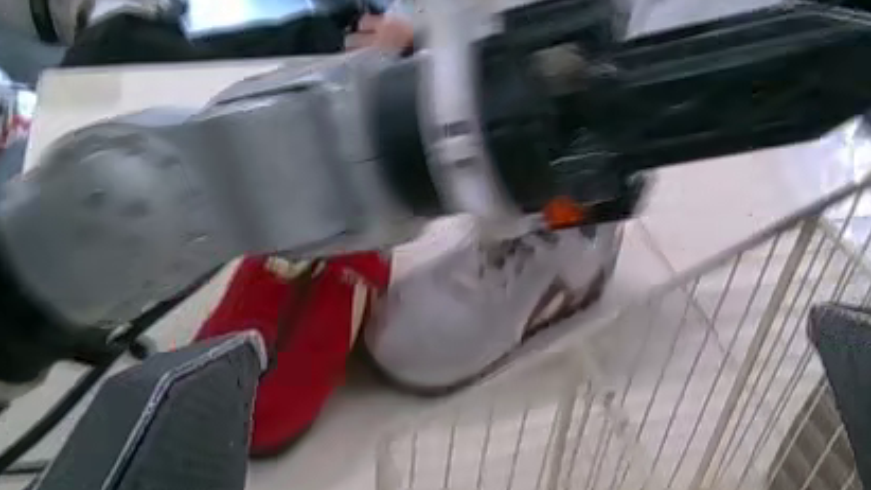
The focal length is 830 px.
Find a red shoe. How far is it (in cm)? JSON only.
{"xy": [308, 308], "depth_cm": 39.1}
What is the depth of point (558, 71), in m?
0.195
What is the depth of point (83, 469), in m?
0.067
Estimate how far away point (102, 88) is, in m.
0.638
